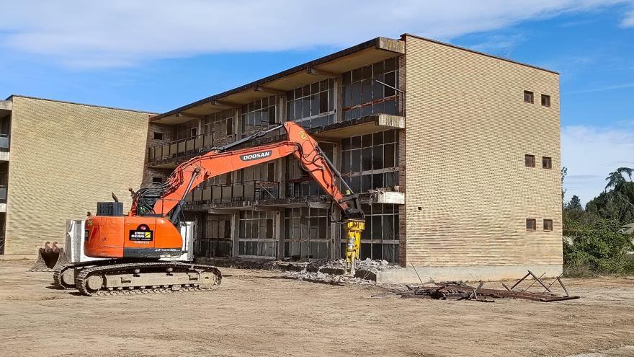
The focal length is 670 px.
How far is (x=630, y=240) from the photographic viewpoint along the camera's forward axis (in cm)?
3647

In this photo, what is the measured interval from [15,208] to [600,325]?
34.2m

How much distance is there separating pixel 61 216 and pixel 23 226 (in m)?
2.22

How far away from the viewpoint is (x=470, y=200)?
90.9ft

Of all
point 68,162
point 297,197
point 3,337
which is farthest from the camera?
point 68,162

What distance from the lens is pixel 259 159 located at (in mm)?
23375

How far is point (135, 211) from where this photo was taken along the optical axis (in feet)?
65.0

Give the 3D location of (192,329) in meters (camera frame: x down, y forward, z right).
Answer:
(2.85, 12.66, -2.36)

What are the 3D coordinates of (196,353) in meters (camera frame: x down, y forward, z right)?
(2.64, 10.15, -1.83)

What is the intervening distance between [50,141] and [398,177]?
2370 cm

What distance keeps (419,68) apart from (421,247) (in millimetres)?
7112

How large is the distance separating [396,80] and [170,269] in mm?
12089

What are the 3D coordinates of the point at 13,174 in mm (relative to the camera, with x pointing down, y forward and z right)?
(-252, 39031, -17707)

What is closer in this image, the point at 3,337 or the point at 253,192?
the point at 3,337

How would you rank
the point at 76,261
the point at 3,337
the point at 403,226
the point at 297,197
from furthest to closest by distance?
the point at 297,197
the point at 403,226
the point at 76,261
the point at 3,337

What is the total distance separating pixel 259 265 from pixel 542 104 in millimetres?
15375

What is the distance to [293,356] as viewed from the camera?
33.2ft

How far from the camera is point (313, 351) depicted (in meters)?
10.6

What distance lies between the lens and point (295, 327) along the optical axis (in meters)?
13.2

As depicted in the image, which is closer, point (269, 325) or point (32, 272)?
point (269, 325)

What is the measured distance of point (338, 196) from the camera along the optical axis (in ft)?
81.7

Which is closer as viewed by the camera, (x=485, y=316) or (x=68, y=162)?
(x=485, y=316)

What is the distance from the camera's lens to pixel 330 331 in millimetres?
12797
